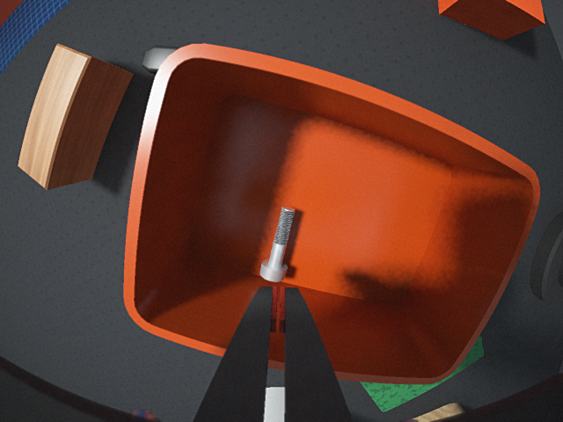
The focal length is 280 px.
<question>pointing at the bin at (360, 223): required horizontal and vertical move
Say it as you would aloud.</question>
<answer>right by forty-seven millimetres, up by eight millimetres</answer>
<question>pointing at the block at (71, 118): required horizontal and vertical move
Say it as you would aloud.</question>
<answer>left by one hundred nine millimetres, up by seventy-five millimetres</answer>
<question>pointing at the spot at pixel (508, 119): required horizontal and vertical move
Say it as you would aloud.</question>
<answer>right by one hundred sixty-two millimetres, up by eighty-three millimetres</answer>
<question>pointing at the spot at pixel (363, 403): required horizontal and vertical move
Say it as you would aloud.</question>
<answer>right by seventy-five millimetres, down by one hundred sixty-six millimetres</answer>
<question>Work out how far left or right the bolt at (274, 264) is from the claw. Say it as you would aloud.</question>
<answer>left by three millimetres</answer>
